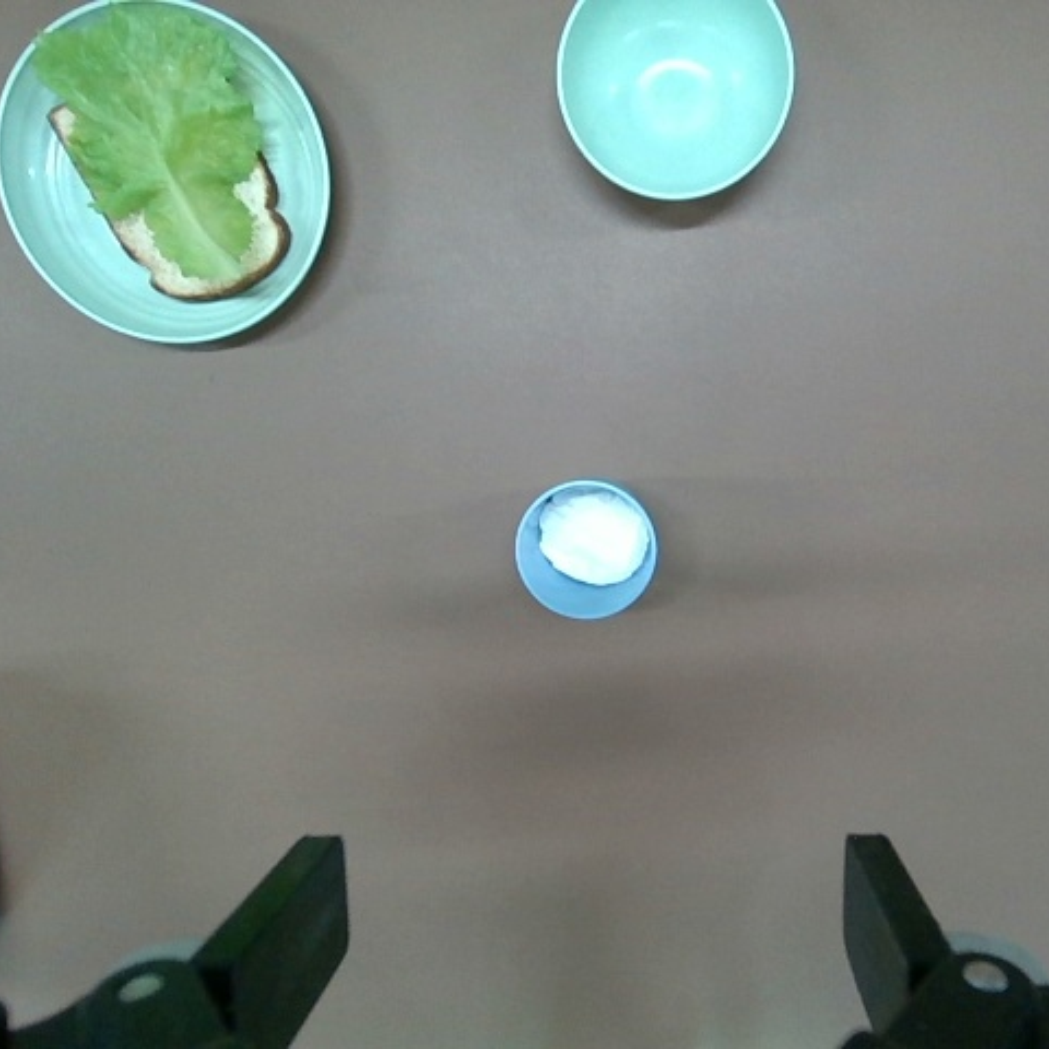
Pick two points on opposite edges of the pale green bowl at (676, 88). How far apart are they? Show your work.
True size: about 13.7 cm
Opposite edges: (560, 100), (790, 100)
Apparent size = 790 - 560 = 230 px
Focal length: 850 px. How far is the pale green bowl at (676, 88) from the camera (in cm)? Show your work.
Distance from the camera = focal length * true size / apparent size = 850 * 13.7 / 230 = 50.6 cm
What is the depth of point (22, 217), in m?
0.53
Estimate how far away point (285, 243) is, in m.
0.54
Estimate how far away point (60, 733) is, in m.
0.60
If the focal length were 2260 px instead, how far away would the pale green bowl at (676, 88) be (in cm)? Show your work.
Distance from the camera = focal length * true size / apparent size = 2260 * 13.7 / 230 = 134.6 cm
